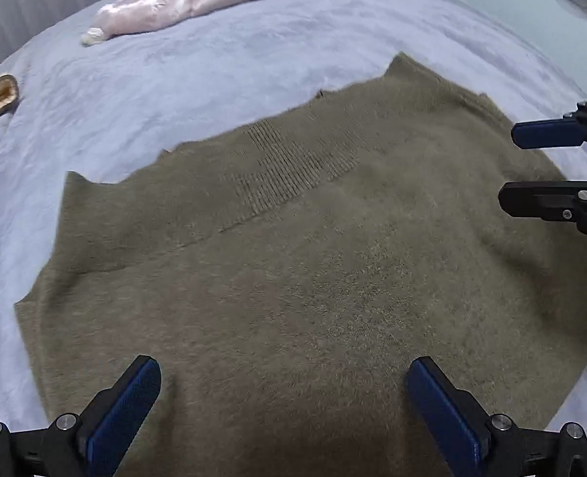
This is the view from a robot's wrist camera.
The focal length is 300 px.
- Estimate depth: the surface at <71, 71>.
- 0.294 m
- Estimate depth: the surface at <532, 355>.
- 0.113 m
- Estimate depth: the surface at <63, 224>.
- 0.149 m
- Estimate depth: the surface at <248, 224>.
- 0.158 m
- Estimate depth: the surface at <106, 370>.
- 0.115 m
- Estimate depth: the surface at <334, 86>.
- 0.228 m
